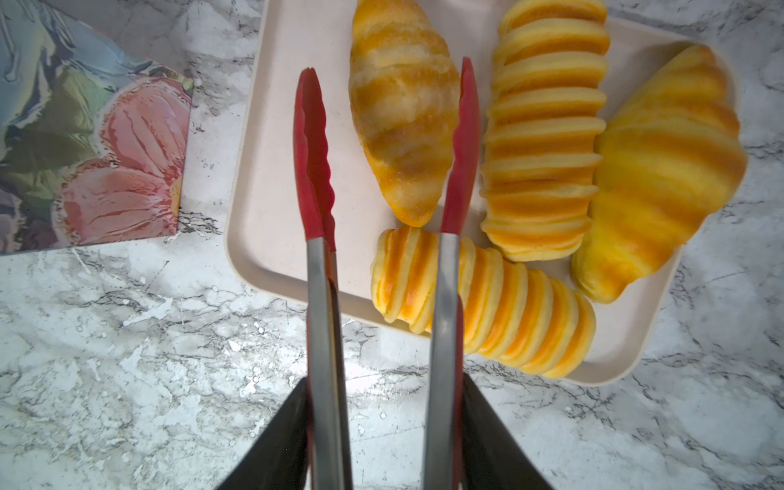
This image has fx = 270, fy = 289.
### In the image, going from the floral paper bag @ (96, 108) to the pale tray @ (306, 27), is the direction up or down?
Up

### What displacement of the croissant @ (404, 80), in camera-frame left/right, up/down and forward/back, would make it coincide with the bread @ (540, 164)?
7.7 centimeters right; 3.8 centimeters down; 1.0 centimeters forward

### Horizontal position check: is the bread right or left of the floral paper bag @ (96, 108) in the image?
Right

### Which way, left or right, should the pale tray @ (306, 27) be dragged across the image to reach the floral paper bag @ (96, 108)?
Left

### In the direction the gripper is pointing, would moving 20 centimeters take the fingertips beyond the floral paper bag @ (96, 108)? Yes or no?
Yes

